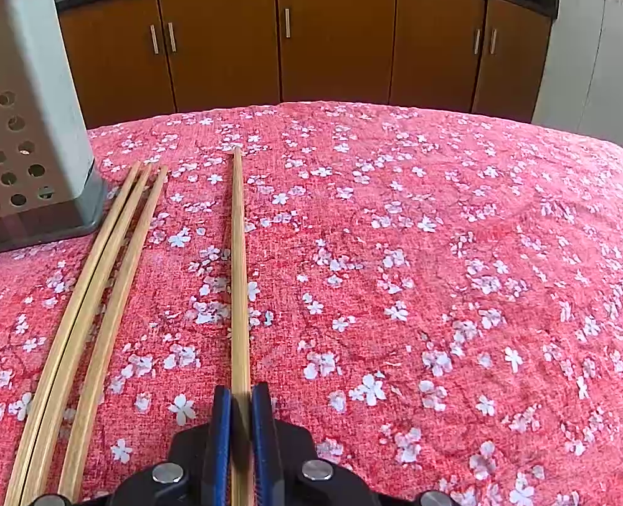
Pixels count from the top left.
Prompt: Which sits further from the lens, pixel [328, 144] or pixel [421, 55]?
Response: pixel [421, 55]

Prompt: Distance from pixel [421, 55] to pixel [328, 144] (centimetres)?
Response: 128.0

Prompt: distance camera pixel [565, 303]
I need it in centimetres.
Response: 16.7

Prompt: which is deeper pixel [80, 60] or pixel [106, 194]
Response: pixel [80, 60]

Prompt: How far away from the viewer does pixel [55, 339] sit (centimetres)?
Response: 12.6

Prompt: How far away does pixel [40, 86] sit from the point where this was shot (centimetres)?
Response: 12.7

Prompt: Q: distance between pixel [40, 86] and pixel [55, 339] (centimetres)?
Response: 11.2

